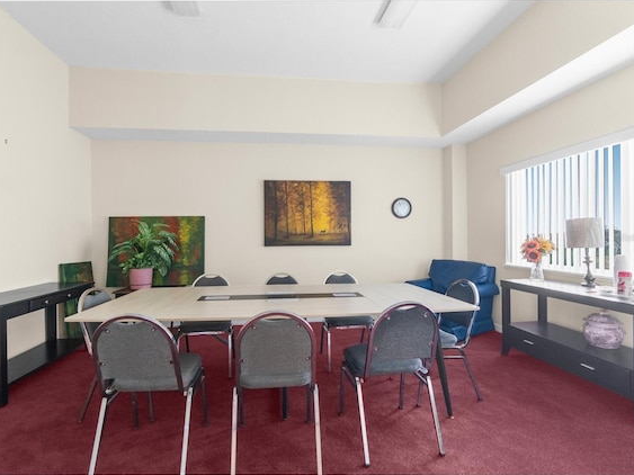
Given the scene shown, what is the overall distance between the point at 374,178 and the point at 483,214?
1.72 meters

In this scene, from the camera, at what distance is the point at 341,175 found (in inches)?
201

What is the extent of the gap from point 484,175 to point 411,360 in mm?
3730

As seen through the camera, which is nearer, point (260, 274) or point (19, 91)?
point (19, 91)

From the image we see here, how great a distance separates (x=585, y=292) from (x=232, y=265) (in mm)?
4163

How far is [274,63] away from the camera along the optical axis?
4010mm

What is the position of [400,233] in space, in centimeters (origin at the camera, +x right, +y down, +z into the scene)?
(136, -7, 529)

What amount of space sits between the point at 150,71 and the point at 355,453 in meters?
4.83

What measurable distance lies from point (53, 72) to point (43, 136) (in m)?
0.84

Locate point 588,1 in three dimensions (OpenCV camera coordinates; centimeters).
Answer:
(217, -189, 266)

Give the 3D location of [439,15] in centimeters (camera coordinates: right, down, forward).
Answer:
(121, -221, 321)

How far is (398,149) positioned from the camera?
5296 mm

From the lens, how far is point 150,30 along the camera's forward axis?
3.30 meters

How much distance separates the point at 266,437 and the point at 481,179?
457cm

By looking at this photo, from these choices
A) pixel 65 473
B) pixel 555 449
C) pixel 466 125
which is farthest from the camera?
pixel 466 125

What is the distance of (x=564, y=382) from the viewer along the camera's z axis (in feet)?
10.1

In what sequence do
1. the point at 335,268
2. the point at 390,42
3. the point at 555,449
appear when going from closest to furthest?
the point at 555,449 < the point at 390,42 < the point at 335,268

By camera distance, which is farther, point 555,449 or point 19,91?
point 19,91

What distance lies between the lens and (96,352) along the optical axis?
173 cm

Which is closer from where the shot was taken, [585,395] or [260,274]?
[585,395]

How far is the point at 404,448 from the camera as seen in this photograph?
2051 mm

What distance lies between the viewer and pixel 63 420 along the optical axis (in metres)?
2.27

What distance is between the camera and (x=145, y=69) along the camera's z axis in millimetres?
4082
